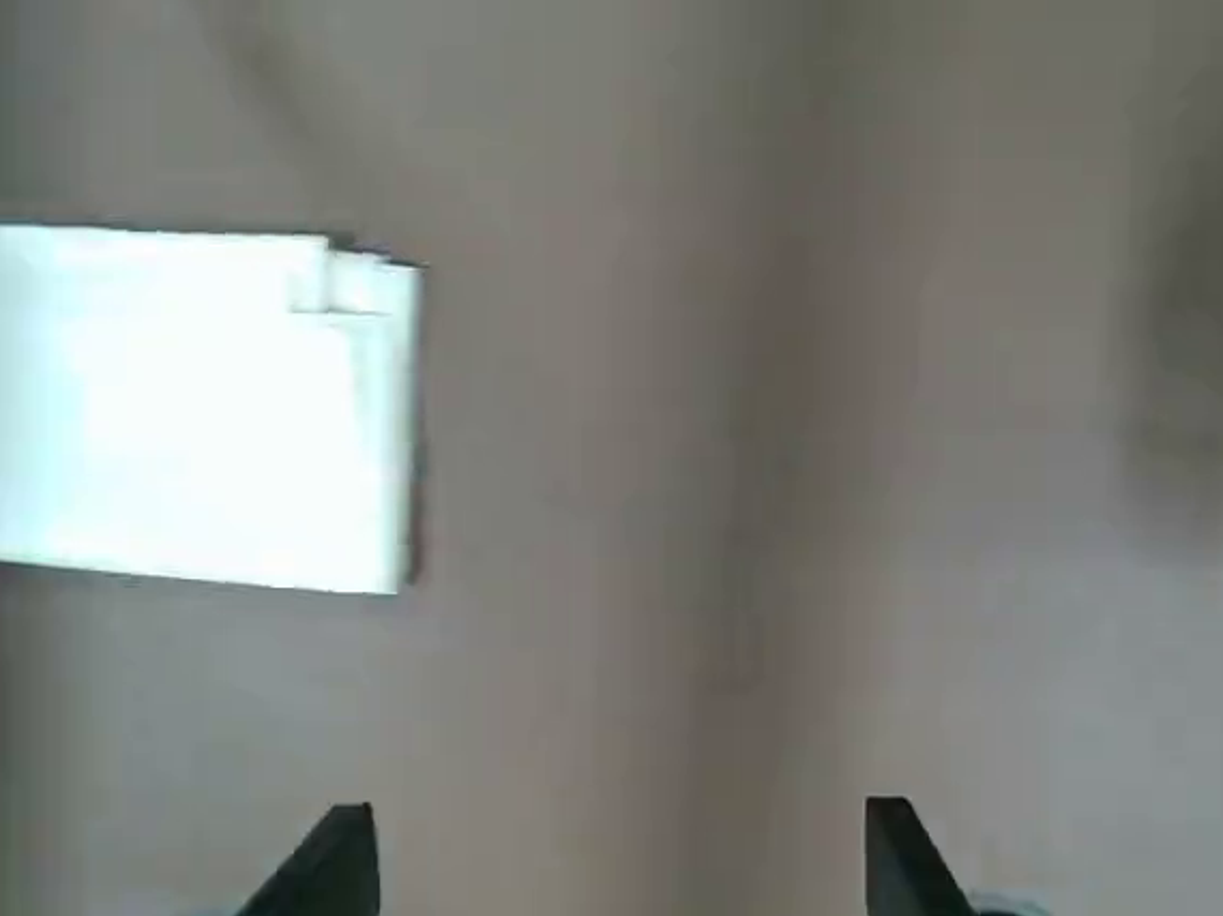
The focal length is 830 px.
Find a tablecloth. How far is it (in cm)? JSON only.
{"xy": [187, 404], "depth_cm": 62.9}
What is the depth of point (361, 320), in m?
0.608
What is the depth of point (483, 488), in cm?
62.7
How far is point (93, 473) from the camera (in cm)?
64.0
